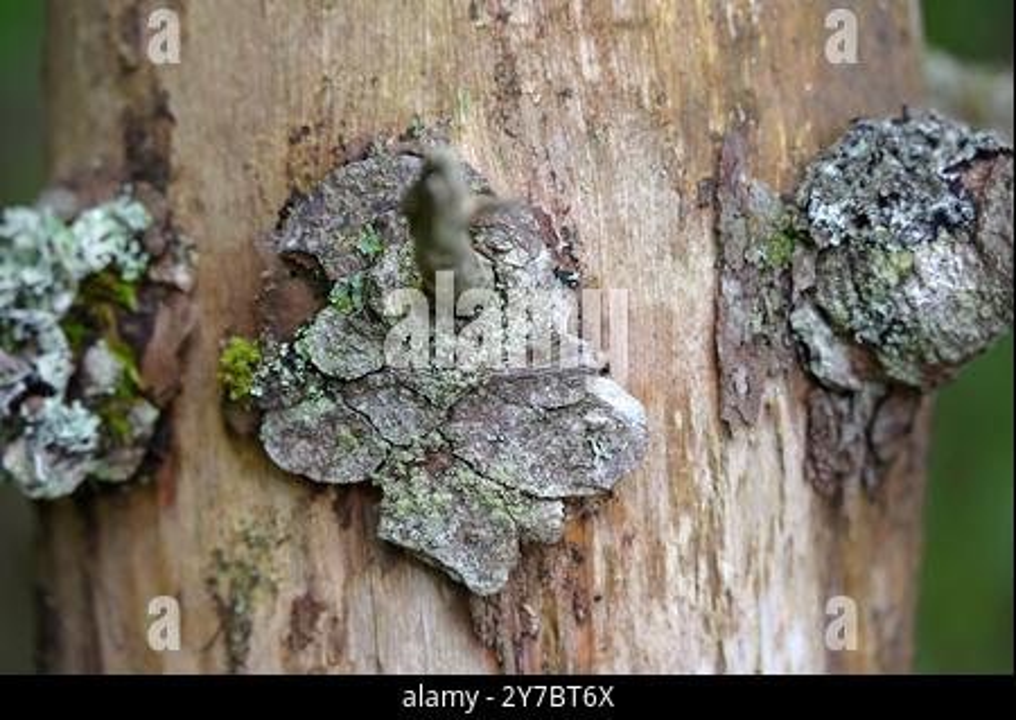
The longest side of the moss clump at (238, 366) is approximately 1.2 cm.
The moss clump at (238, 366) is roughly 0.7 cm across.
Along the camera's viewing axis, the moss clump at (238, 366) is 36.5 cm out.
